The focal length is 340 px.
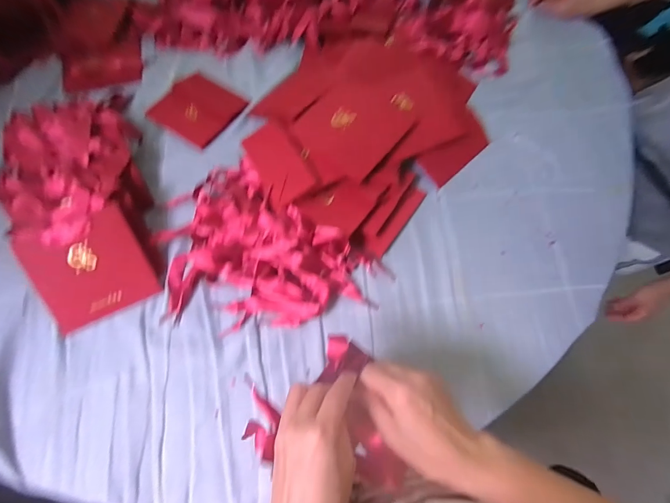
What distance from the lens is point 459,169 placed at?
1.834 ft

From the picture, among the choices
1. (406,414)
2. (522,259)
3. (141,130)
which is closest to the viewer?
(406,414)

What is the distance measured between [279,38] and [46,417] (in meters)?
0.714

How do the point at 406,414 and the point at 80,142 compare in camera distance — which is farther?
the point at 80,142

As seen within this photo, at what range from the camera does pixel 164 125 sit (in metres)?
0.593

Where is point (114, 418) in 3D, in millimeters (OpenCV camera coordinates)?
(-277, 209, 422)

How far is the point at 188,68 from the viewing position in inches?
25.40

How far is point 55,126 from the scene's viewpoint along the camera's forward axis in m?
0.509

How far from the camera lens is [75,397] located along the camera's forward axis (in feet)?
1.410

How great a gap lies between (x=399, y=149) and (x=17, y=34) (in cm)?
72.8

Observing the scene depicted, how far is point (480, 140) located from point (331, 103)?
0.853 feet

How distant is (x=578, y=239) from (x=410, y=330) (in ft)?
0.975

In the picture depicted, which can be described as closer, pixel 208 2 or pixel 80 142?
pixel 80 142

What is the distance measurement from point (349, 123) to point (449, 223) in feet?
0.713

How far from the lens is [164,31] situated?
667 millimetres

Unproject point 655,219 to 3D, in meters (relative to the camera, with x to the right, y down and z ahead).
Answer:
(0.628, -0.063, 0.658)

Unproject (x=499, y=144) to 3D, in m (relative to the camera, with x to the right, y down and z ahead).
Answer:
(0.281, -0.182, 0.575)

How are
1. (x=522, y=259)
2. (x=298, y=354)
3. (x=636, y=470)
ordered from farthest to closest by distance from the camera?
(x=636, y=470), (x=522, y=259), (x=298, y=354)

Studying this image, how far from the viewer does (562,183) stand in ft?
1.800

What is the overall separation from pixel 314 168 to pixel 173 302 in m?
0.278

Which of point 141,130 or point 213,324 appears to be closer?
point 213,324

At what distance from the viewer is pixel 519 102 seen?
59.7 cm

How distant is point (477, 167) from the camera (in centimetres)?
56.1
